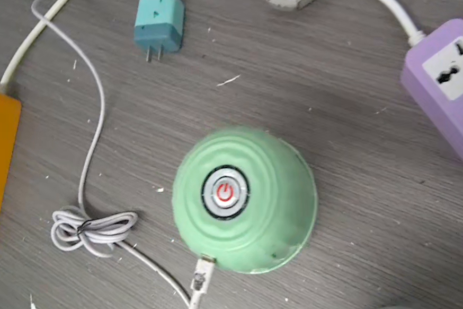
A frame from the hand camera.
If you tore the picture into two strips with a vertical tear separating the mint-green domed grinder from the purple power strip, which strip would the purple power strip be on, the left or right strip? Right.
Tearing strips off a print of this image starting at its bottom, which of the mint-green domed grinder or the purple power strip is torn away first? The mint-green domed grinder.
If you scanned the image starting at its right edge, which would you reach last, the purple power strip or the mint-green domed grinder? The mint-green domed grinder.
Sweeping your gaze down the frame from its upper edge, which would you notice first, the mint-green domed grinder or the purple power strip? The purple power strip.
